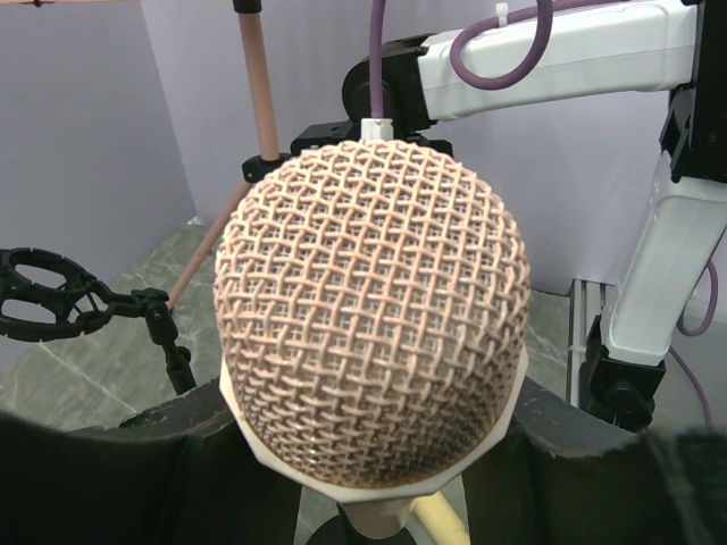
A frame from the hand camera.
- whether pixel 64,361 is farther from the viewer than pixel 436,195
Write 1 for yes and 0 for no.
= 1
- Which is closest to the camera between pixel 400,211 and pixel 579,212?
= pixel 400,211
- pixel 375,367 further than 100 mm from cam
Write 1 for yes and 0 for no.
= 0
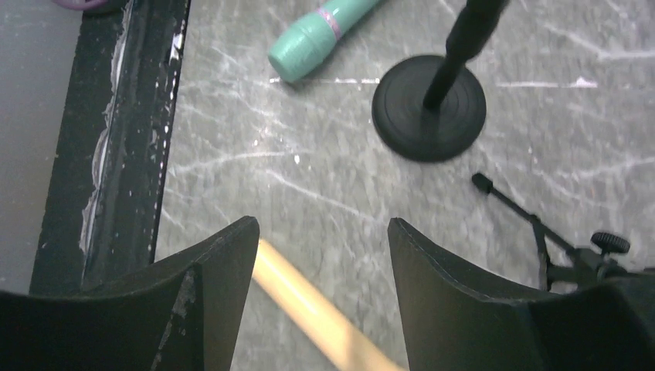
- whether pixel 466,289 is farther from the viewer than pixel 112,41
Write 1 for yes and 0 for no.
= 0
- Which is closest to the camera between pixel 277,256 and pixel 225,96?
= pixel 277,256
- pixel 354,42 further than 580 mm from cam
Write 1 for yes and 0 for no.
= 0
